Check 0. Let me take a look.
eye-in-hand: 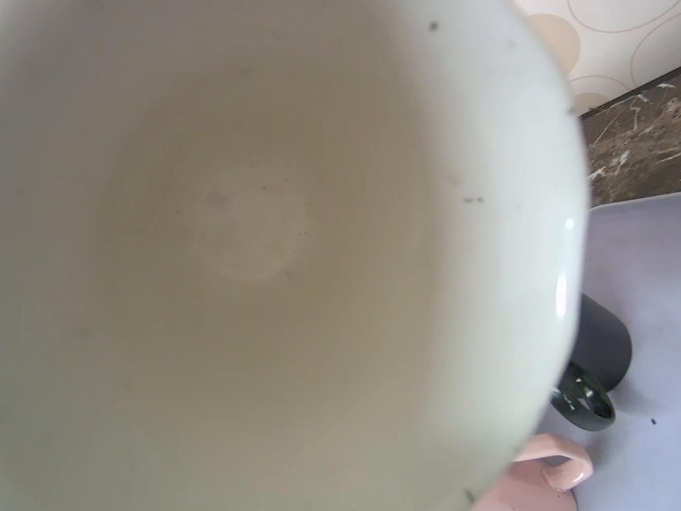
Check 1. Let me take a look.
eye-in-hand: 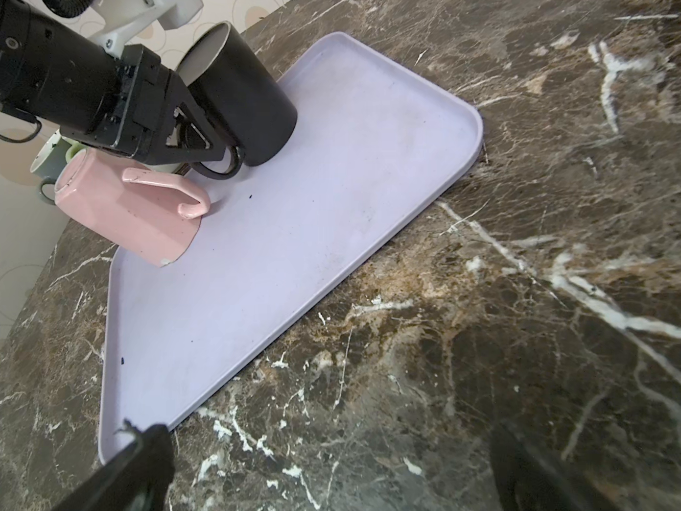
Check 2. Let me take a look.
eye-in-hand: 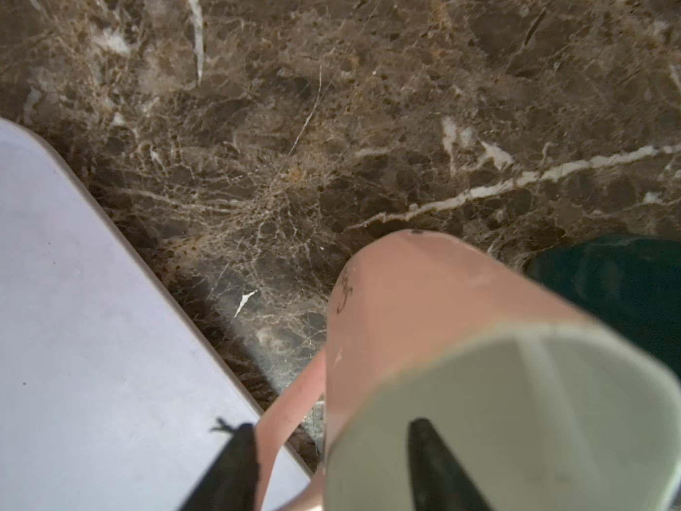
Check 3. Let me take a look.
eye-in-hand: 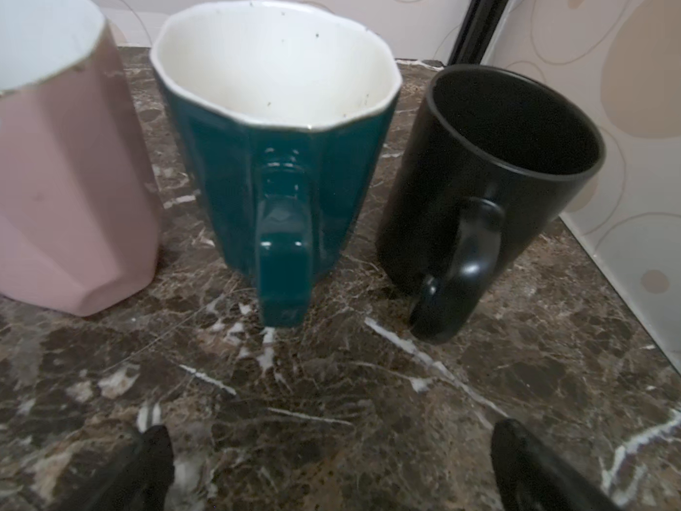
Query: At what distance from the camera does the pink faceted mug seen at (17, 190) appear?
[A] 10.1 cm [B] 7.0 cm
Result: A
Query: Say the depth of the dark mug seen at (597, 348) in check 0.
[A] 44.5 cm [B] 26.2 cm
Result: B
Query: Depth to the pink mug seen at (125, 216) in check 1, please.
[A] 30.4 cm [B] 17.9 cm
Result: A
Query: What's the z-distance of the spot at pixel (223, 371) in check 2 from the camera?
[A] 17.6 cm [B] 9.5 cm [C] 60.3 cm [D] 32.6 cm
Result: A
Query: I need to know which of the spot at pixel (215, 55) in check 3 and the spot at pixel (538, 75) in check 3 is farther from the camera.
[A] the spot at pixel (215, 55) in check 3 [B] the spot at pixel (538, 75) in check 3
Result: B
